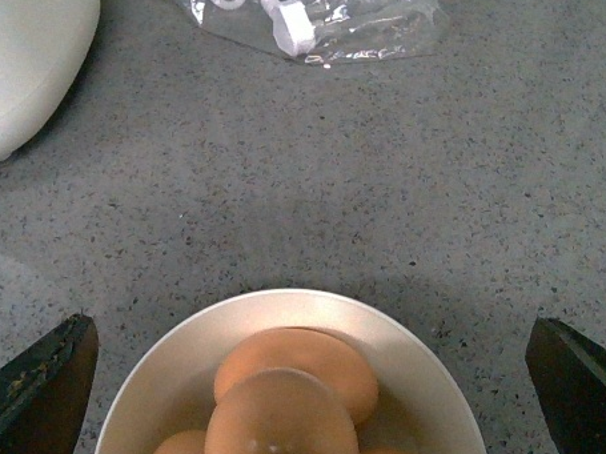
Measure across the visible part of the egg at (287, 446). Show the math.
Actual size ≈ 4.1 cm
Opposite edges: (205, 446), (357, 446)
Size in the image = 357 - 205 = 152 px
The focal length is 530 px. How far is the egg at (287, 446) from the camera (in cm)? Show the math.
Distance from the camera = focal length · actual size / size in the image = 530 · 4.1 / 152 = 14.3 cm
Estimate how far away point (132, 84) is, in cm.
34.4
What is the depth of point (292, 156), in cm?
29.4
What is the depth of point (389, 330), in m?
0.18
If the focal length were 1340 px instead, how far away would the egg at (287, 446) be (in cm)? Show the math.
Distance from the camera = focal length · actual size / size in the image = 1340 · 4.1 / 152 = 36.1 cm
